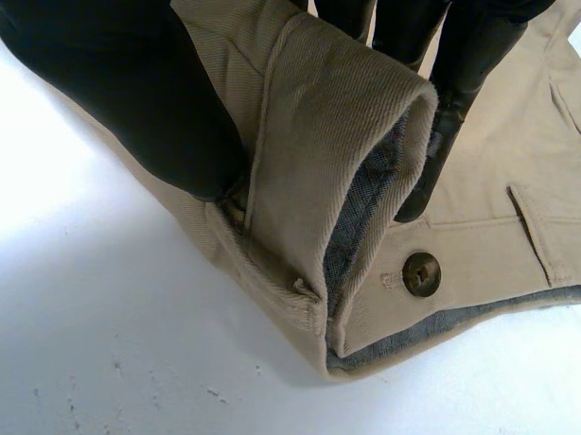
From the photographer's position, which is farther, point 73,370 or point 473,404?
point 473,404

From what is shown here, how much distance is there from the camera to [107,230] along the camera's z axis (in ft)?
0.452

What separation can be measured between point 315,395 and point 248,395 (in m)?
0.026

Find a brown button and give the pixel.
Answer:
(422, 273)

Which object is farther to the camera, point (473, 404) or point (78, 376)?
point (473, 404)

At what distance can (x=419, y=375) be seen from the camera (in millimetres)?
159

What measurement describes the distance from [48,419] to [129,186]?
0.267 ft

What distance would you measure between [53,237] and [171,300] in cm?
4.8

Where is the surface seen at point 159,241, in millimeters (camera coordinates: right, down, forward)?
(-50, 9, 142)

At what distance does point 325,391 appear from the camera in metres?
0.144

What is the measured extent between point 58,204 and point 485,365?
0.635 feet

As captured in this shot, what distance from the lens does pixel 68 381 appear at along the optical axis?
0.120 meters

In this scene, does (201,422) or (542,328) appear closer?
(201,422)

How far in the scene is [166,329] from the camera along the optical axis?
0.437 feet

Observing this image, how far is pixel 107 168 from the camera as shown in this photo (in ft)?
0.475

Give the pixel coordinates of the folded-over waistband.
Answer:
(339, 130)

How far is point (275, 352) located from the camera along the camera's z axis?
142 mm

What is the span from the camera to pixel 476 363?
6.72 inches

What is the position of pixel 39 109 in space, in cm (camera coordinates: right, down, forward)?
(-10.0, -4.3, 14.5)
